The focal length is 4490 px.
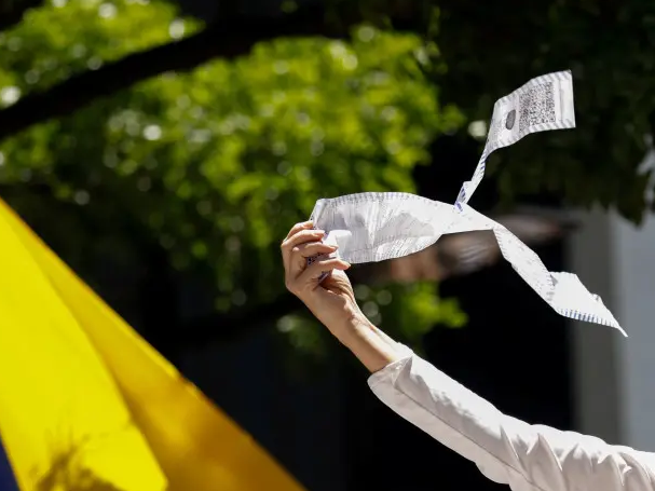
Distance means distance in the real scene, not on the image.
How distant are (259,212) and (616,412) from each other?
3416 millimetres

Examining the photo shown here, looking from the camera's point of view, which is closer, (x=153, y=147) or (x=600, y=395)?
(x=153, y=147)

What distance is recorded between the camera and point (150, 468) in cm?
980

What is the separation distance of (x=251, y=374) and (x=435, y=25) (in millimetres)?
13477

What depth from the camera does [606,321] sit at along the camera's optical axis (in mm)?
7754

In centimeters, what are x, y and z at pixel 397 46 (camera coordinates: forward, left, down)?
(1939, -30, -86)

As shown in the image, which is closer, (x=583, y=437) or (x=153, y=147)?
(x=583, y=437)

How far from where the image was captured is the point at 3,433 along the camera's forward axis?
9.71 meters

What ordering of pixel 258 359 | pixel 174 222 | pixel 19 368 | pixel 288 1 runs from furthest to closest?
pixel 258 359 → pixel 174 222 → pixel 288 1 → pixel 19 368

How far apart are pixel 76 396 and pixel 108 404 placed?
0.24 feet

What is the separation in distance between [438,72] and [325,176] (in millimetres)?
6006

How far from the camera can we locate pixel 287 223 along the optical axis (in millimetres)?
18282

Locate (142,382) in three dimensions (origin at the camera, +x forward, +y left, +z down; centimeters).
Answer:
(1000, 41, 30)

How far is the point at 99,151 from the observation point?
17.7m

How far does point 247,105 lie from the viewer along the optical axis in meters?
19.3

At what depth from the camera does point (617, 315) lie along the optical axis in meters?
21.0

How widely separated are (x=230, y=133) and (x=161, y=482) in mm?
9029

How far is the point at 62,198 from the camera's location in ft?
57.5

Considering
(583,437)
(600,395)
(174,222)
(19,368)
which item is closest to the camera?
(583,437)

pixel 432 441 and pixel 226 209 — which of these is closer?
pixel 226 209

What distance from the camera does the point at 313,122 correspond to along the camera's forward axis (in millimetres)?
19130

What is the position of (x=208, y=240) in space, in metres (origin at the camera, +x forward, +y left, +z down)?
(18.32, 0.48, -0.02)

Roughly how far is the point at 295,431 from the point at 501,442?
61.0 ft
